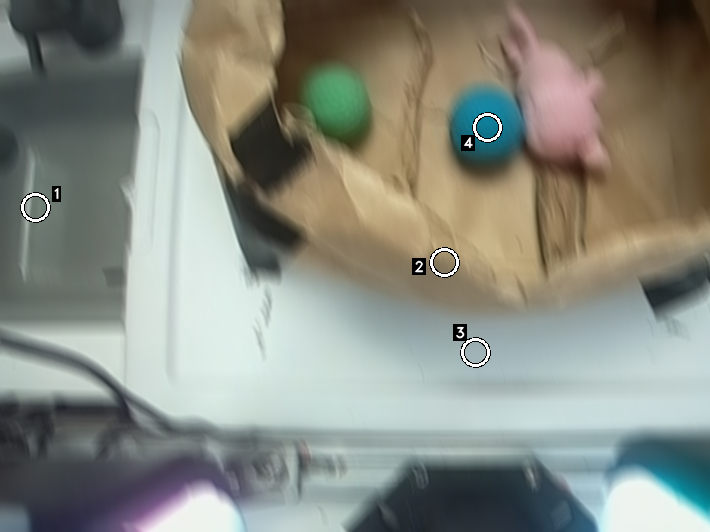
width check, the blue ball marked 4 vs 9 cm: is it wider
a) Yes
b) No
b)
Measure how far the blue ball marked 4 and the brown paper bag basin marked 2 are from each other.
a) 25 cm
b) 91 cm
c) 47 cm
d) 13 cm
d)
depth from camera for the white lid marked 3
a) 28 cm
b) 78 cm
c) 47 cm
a)
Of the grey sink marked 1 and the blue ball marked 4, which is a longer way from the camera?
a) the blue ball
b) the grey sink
b)
